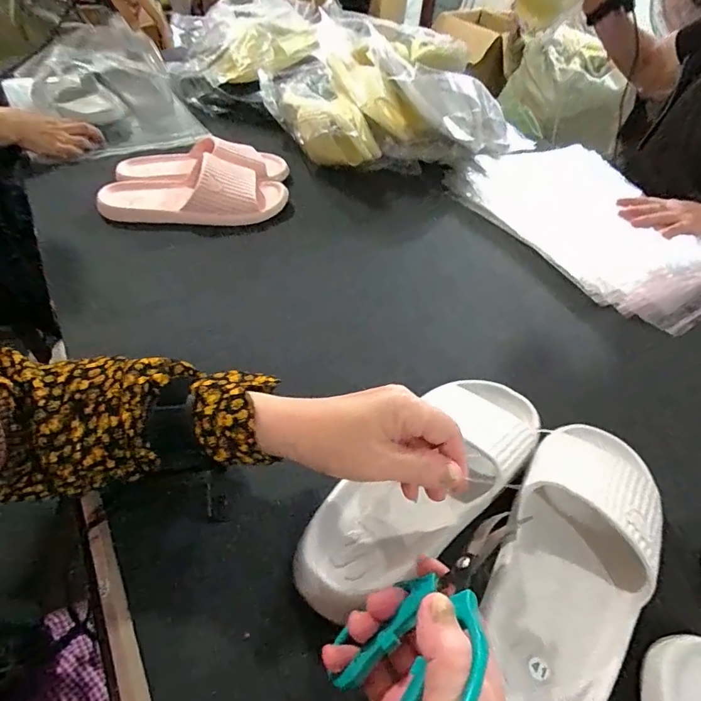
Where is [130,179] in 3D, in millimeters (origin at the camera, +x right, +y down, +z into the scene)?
(-339, -263, 717)

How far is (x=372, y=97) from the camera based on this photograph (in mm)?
799

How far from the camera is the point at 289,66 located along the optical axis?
3.135 ft

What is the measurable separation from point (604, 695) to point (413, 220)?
0.61m

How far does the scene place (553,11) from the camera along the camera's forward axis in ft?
3.46

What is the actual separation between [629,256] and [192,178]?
0.72 metres

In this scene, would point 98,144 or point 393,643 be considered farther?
point 98,144

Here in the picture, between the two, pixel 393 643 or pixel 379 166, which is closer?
pixel 393 643

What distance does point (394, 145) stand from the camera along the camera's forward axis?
32.31 inches

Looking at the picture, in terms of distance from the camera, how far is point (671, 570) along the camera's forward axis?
0.40 m

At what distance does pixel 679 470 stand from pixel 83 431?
0.65 metres

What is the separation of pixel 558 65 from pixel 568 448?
7.917ft

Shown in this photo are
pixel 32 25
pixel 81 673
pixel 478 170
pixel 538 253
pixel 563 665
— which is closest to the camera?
pixel 563 665

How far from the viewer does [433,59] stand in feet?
2.82

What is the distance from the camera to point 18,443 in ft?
1.01

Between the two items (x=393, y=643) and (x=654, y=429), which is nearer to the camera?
(x=393, y=643)

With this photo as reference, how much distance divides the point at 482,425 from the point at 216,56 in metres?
0.92

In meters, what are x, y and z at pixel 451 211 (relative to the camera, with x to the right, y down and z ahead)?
(0.166, -0.228, 0.762)

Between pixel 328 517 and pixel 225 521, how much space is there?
0.283 feet

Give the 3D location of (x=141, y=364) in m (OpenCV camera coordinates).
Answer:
(-0.153, 0.010, 0.340)

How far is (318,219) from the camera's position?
0.70 meters

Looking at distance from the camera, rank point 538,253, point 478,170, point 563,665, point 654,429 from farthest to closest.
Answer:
point 478,170, point 538,253, point 654,429, point 563,665

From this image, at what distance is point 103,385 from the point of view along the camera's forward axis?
327mm
